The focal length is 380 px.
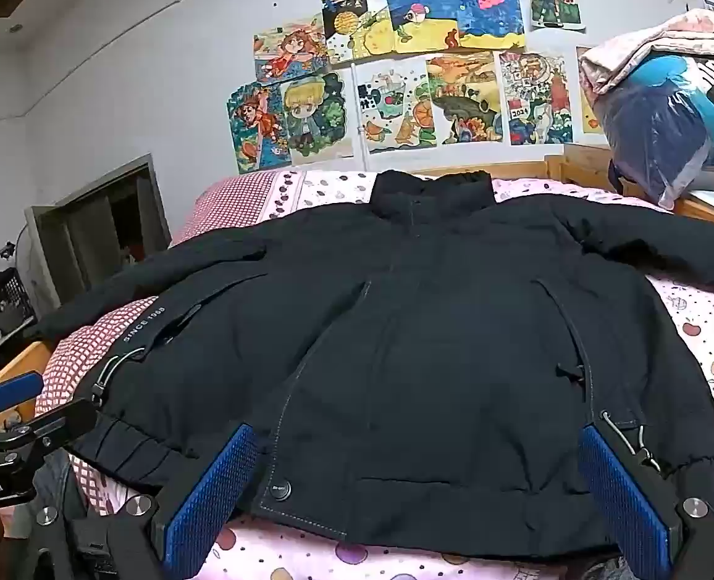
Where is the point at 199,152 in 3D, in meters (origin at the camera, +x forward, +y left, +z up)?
(1.459, 0.690, 0.590)

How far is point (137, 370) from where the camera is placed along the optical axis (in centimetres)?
23.3

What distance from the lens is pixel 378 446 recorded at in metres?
0.187

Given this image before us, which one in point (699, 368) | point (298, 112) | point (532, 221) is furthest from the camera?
point (298, 112)

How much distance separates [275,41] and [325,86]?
0.297 meters

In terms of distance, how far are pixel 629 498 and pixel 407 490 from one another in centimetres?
12.6

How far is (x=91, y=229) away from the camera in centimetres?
169.8

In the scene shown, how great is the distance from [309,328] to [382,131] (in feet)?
3.977

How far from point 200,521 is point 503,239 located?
46.2cm

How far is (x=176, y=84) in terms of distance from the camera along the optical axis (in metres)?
1.338

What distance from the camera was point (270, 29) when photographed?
3.964 feet

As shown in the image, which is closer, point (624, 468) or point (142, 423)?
point (624, 468)

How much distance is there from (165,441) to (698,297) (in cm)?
43.4

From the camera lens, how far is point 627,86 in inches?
20.68

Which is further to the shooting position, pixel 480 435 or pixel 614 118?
pixel 614 118

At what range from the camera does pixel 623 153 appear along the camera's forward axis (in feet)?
1.885

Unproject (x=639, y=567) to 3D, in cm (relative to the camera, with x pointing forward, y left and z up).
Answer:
(4.7, -5.8, -6.0)

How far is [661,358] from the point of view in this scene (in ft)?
0.595

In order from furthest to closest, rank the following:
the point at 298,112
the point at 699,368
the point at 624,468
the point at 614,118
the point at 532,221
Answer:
the point at 298,112, the point at 614,118, the point at 532,221, the point at 699,368, the point at 624,468

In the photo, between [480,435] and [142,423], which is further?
[142,423]

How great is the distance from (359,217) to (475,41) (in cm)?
100.8

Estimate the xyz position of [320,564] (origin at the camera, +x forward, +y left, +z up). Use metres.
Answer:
(0.167, 0.025, -0.148)

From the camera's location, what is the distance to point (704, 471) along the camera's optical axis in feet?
0.363
